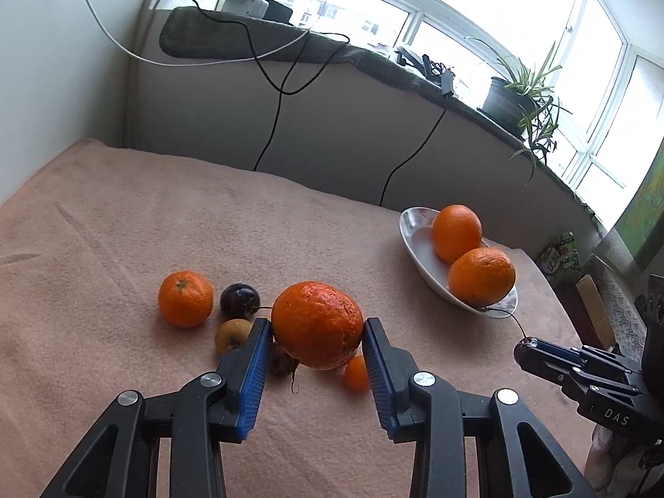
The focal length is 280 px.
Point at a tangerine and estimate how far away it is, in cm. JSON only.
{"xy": [316, 322], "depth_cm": 10.2}
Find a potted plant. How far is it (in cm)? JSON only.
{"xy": [517, 108], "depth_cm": 47.7}
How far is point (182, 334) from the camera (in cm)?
16.4
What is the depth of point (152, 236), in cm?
21.0
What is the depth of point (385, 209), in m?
0.395
